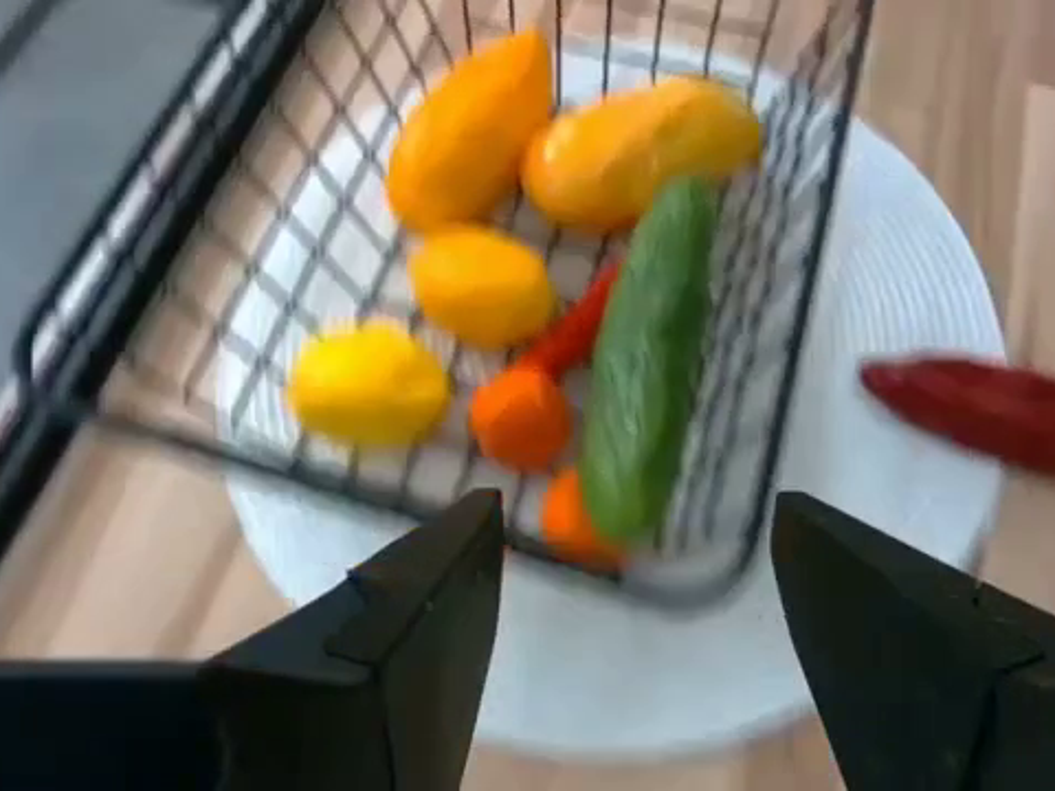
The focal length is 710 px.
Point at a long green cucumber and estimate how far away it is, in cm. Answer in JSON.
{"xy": [647, 363], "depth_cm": 27.0}
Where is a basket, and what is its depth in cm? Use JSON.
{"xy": [146, 288], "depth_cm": 33.9}
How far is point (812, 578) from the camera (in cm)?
9.1
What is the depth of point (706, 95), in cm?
32.5
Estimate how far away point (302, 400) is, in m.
0.285
